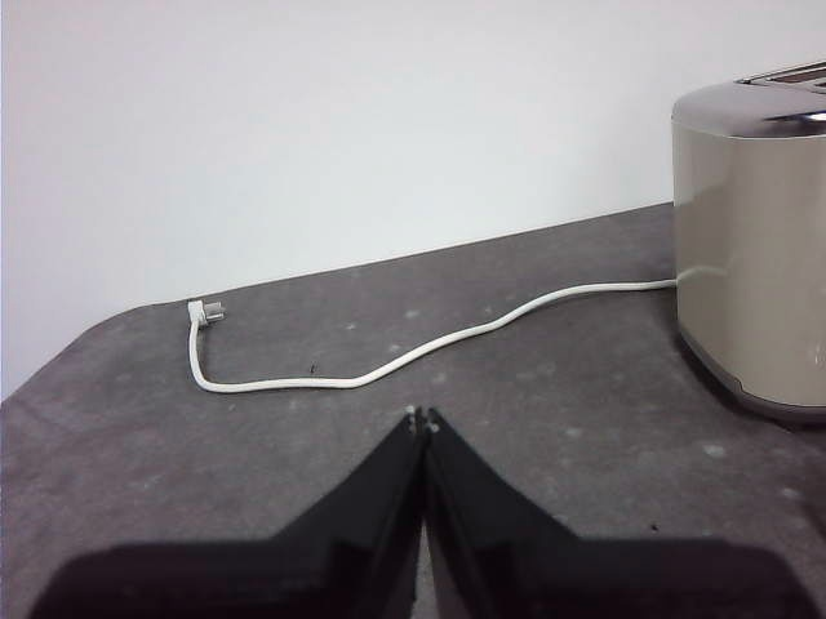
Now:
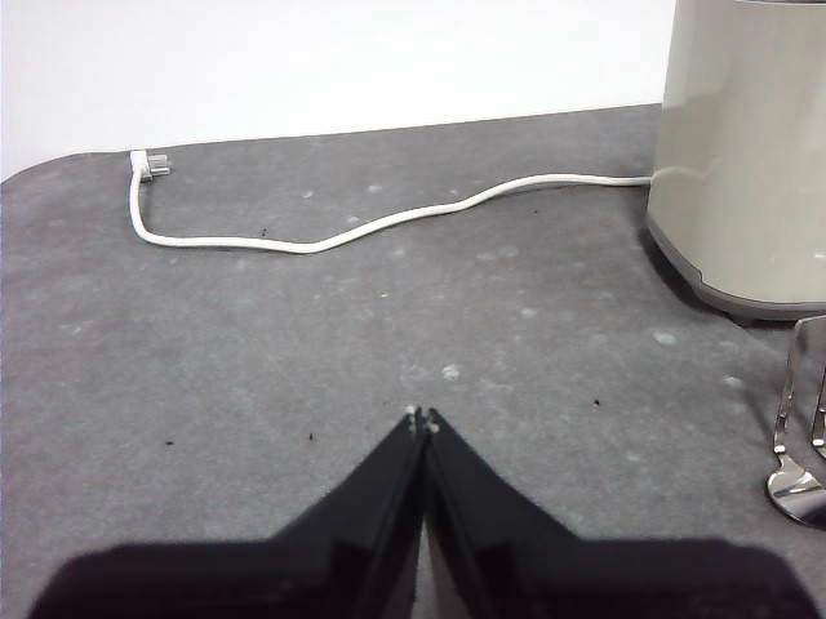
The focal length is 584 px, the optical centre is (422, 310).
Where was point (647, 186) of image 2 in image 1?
[674, 288]
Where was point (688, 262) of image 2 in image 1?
[726, 370]
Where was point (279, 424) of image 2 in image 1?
hidden
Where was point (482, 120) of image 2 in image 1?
[507, 235]
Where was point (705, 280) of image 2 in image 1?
[744, 387]
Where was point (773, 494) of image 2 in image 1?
out of view
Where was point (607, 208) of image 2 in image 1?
[639, 314]
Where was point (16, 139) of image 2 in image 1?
[85, 300]
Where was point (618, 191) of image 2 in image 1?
[648, 295]
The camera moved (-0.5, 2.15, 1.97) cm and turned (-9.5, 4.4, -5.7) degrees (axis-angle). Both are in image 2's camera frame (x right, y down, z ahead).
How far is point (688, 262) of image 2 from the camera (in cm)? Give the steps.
In image 1: (726, 370)
Lens distortion: small
Without the rotation = (726, 370) rotated by (9.5, -4.4, 5.7) degrees = (667, 299)
Parallax in y = 299 - 262 = 37 px
Pixels from centre = 299 - 310 = -11 px
Depth = (focal length · move down - pixels from centre · move ahead) / parallax = (584 · 2.15 - (-11) · 1.97) / 37 = (1255.6 - (-21.67)) / 37 = 1277.27 / 37 = 34.5 cm
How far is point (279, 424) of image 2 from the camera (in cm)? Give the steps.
In image 1: hidden, so can't triangulate
Depth by eye ≈ 30.2 cm
